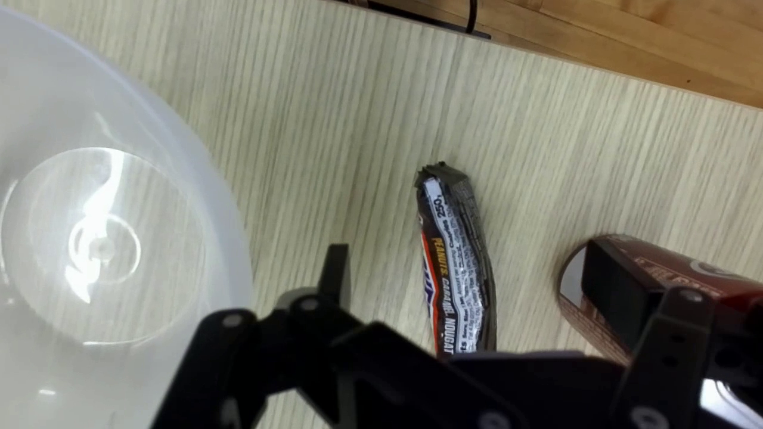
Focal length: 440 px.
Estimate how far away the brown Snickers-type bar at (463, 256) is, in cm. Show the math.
True span ~ 3.1 cm
Endpoints: (424, 262), (486, 253)
Span in the image = sqrt((486 - 424)**2 + (262 - 253)**2) = 63 px
Distance = focal length * true span / span in the image = 440 * 3.1 / 63 = 21.7 cm
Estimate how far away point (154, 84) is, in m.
0.218
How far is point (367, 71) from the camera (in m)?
0.217
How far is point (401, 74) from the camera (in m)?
0.217
